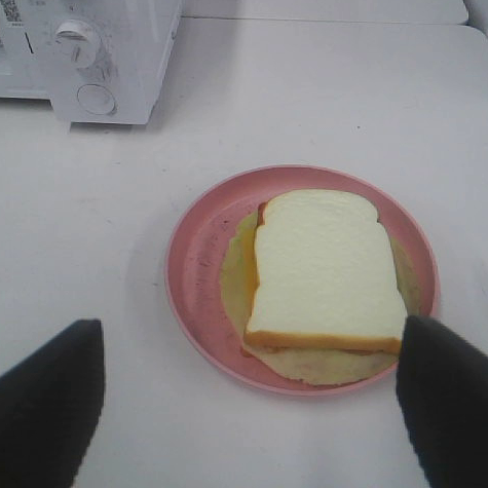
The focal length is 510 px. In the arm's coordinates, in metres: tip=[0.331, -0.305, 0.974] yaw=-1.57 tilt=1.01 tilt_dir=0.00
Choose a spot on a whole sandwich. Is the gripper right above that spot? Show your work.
Whole sandwich: at (326, 270)
Going straight down, the gripper lands: below the image
Gap right in the image: about 0.059 m
Gap up in the image: about 0.142 m
Image right, in the arm's axes = (cos(yaw), sin(yaw)) = (cos(-1.57), sin(-1.57)) = (0.001, -1.000)
Image up, in the arm's axes = (-sin(yaw), cos(yaw)) = (1.000, 0.001)
Move = gap right * image right + gap up * image up = 0.059 * (0.001, -1.000) + 0.142 * (1.000, 0.001) = (0.142, -0.059) m
New position = tip + move = (0.331, -0.305) + (0.142, -0.059) = (0.473, -0.364) m
Length of the move = sqrt(0.142^2 + (-0.059)^2) = 0.154 m
Lined up (within 0.02 m)? 0.154 >= 0.02, so no
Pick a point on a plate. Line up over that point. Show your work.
Plate: at (192, 270)
Going straight down, the gripper lands: below the image
Gap right in the image: about -0.040 m
Gap up in the image: about 0.171 m
Image right, in the arm's axes = (cos(yaw), sin(yaw)) = (cos(-1.57), sin(-1.57)) = (0.001, -1.000)
Image up, in the arm's axes = (-sin(yaw), cos(yaw)) = (1.000, 0.001)
Move = gap right * image right + gap up * image up = -0.040 * (0.001, -1.000) + 0.171 * (1.000, 0.001) = (0.171, 0.040) m
New position = tip + move = (0.331, -0.305) + (0.171, 0.040) = (0.502, -0.265) m
Length of the move = sqrt(0.171^2 + 0.040^2) = 0.176 m
Lined up already (within 0.02 m)? 0.176 >= 0.02, so no
